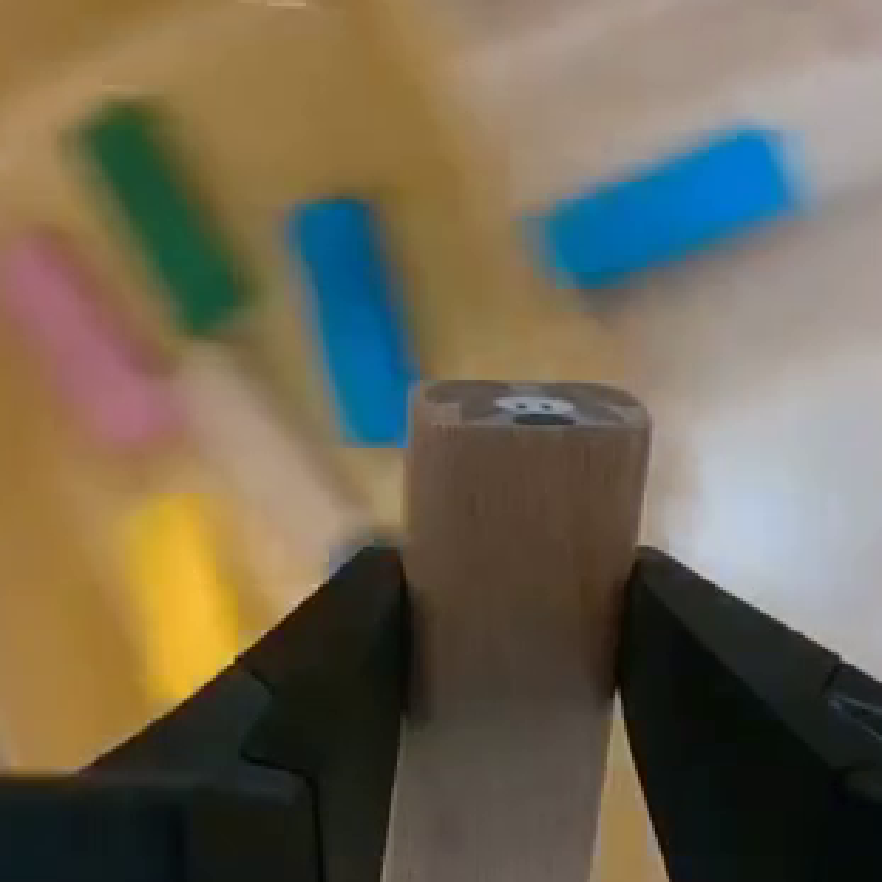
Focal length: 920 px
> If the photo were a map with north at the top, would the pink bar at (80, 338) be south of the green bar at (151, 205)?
yes
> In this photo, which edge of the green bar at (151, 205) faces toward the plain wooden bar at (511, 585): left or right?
right
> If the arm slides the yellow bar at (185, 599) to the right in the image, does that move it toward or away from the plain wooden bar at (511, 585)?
toward
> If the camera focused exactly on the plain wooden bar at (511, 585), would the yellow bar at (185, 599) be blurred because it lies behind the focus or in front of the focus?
behind the focus
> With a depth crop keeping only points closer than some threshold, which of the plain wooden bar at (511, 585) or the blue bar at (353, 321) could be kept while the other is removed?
the plain wooden bar
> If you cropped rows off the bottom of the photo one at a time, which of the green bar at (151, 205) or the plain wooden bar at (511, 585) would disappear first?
the plain wooden bar
